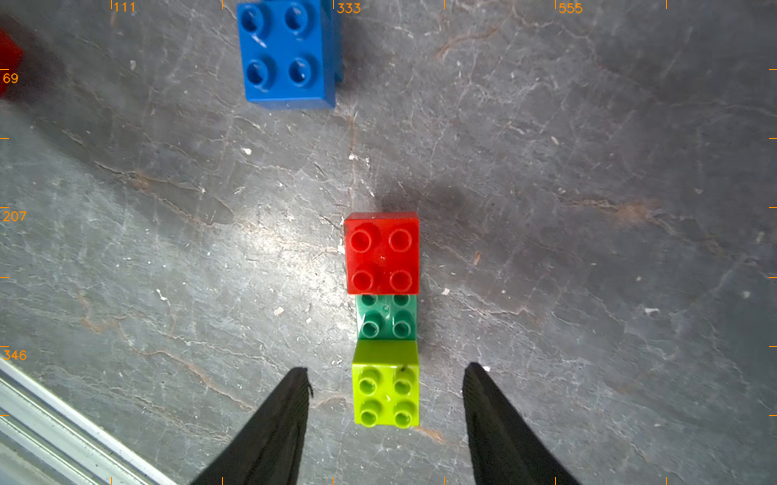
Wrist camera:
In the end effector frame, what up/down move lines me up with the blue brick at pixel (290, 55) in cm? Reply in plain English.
The TCP, moving up or down in the tool frame to center on the blue brick at pixel (290, 55), needs to go 9.8 cm up.
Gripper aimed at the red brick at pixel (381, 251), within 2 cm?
no
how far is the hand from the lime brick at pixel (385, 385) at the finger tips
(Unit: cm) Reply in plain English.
Measured at the fingertips, my distance to the lime brick at pixel (385, 385) is 3.6 cm.
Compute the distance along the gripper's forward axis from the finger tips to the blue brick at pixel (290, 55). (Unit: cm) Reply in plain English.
The forward offset of the blue brick at pixel (290, 55) from the gripper's fingertips along the gripper's axis is 5.5 cm.
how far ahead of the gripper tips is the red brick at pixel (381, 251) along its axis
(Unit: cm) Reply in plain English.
Along the tool axis, the red brick at pixel (381, 251) sits beyond the tool tip by 3.6 cm.
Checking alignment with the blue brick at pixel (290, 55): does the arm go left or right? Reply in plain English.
From the hand's current position, the blue brick at pixel (290, 55) is to the left.
